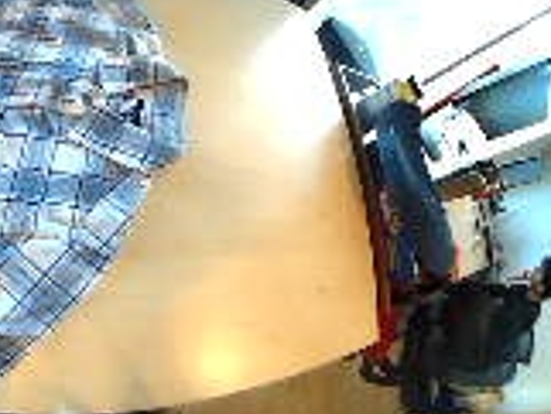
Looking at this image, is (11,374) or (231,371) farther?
(231,371)

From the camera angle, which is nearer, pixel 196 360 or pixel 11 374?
pixel 11 374

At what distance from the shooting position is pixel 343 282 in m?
0.39

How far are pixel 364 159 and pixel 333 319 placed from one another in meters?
0.28

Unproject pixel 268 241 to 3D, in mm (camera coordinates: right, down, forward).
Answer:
(-7, 41, 318)

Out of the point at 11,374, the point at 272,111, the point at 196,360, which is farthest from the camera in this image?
the point at 272,111

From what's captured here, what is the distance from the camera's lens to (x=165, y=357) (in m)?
0.21

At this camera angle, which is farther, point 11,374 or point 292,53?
point 292,53

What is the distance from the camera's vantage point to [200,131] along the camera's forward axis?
0.960ft

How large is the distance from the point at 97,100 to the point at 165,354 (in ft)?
0.84

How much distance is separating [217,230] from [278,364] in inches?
6.76

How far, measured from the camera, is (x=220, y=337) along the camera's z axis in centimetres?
24.9

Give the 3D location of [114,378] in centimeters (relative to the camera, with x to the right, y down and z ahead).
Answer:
(-12.8, 15.1, 17.2)

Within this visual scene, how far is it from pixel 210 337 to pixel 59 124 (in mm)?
251

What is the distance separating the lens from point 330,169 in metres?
0.43

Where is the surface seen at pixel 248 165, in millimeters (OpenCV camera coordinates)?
(-33, -51, 327)

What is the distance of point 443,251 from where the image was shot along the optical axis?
470 millimetres

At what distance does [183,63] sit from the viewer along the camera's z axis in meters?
0.30

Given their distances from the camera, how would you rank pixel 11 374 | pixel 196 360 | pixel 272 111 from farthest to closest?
pixel 272 111, pixel 196 360, pixel 11 374

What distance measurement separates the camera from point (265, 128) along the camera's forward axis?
36.6 cm

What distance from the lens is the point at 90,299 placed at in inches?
7.00

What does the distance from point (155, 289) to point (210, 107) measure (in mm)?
224

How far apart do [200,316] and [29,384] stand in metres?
0.17
